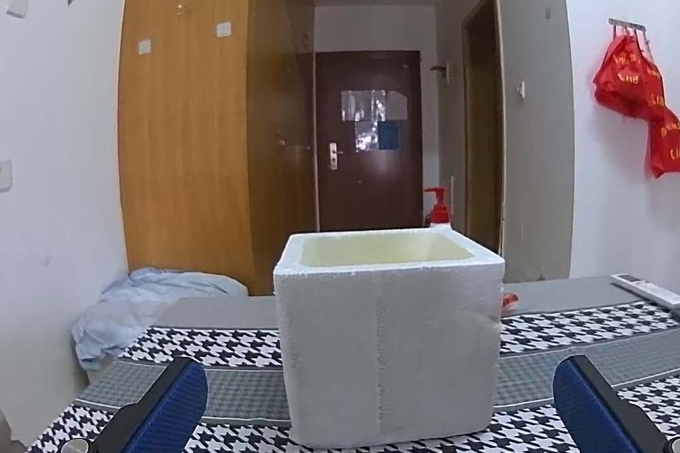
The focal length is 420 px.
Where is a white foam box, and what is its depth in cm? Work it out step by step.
Pixel: (389, 320)
Edge pixels: (281, 343), (499, 328)
Apparent size = √((499 - 281)² + (343 - 328)²) = 219 px
Actual size ≈ 17.2 cm
Distance = focal length · actual size / apparent size = 420 · 17.2 / 219 = 33.0 cm
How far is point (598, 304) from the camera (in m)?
0.636
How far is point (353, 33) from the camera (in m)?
3.827
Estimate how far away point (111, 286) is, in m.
1.417
